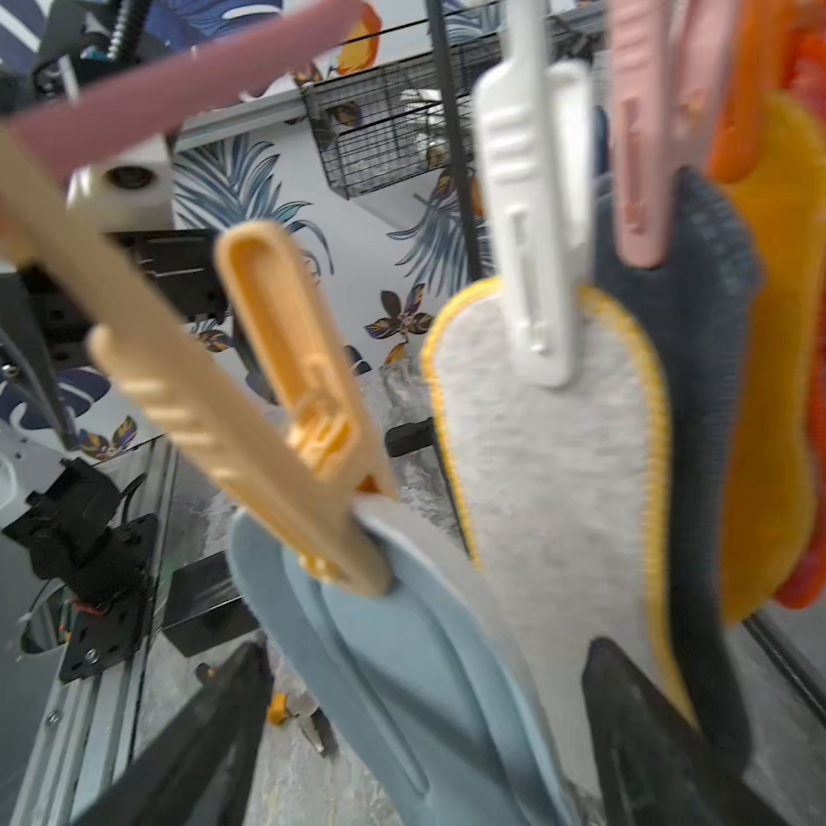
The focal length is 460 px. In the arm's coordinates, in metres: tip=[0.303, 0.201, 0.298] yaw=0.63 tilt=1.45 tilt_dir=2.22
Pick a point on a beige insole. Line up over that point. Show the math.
Beige insole: pixel (560, 465)
Where the gripper would land: below the image
Error right in the image ≈ 0.034 m
Error up in the image ≈ 0.032 m
Image right, in the arm's axes = (cos(yaw), sin(yaw)) = (cos(0.63), sin(0.63)) = (0.808, 0.589)
Image up, in the arm's axes = (-sin(yaw), cos(yaw)) = (-0.589, 0.808)
Move = error right × image right + error up × image up = 0.034 × (0.808, 0.589) + 0.032 × (-0.589, 0.808) = (0.009, 0.046) m
Goal = tip + move = (0.303, 0.201) + (0.009, 0.046) = (0.312, 0.247) m
Length of the move = √(0.009² + 0.046²) = 0.047 m
Lined up before moving (within 0.02 m)? 0.047 ≥ 0.02, so no
